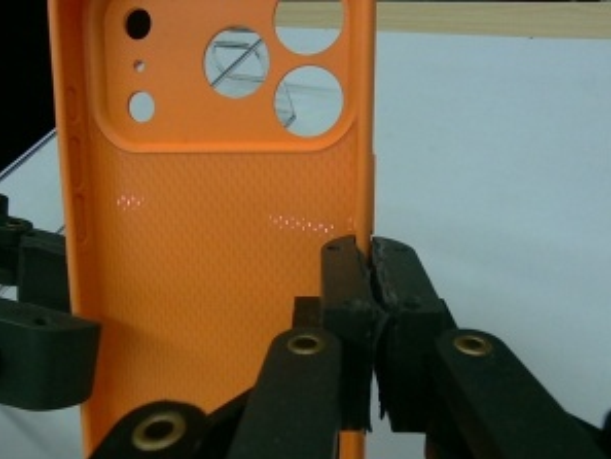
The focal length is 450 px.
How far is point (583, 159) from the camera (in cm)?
26.6
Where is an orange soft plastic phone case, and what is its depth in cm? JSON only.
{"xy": [212, 192], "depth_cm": 9.9}
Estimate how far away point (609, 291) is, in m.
0.214
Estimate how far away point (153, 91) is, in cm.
10.2
